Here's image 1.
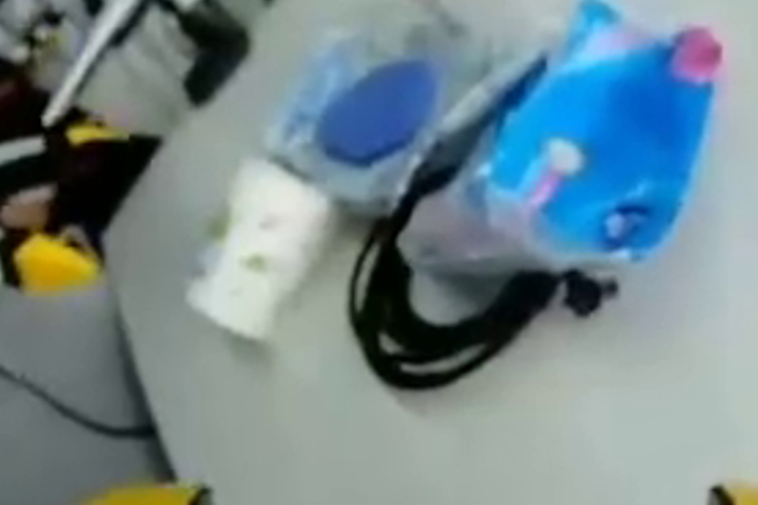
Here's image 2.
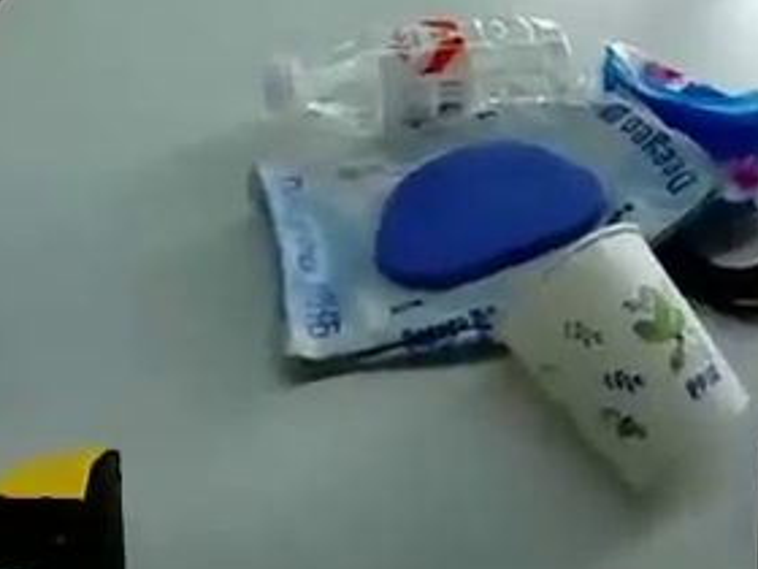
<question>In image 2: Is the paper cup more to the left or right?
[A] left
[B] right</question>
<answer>B</answer>
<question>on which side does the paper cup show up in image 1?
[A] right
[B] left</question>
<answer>B</answer>
